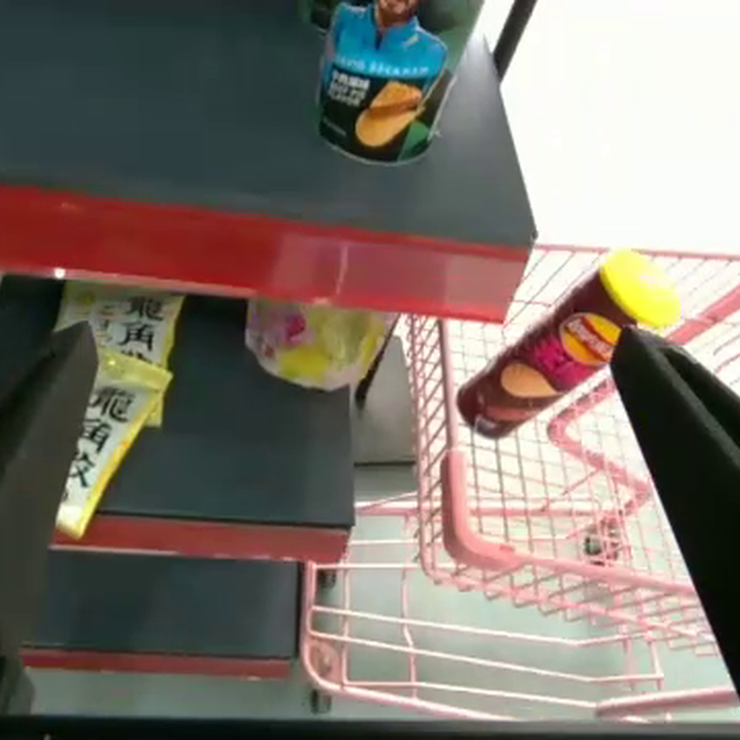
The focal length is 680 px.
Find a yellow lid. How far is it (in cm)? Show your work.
Location: (638, 286)
Opposite edges: (608, 256), (673, 322)
Size in pixels = √((673 - 608)² + (322 - 256)²) = 93 px
Physical size ≈ 6.5 cm
Depth = focal length · physical size / size in pixels = 680 · 6.5 / 93 = 47.5 cm
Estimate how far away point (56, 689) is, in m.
0.985
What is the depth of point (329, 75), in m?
0.306
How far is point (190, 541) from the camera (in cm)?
66.3
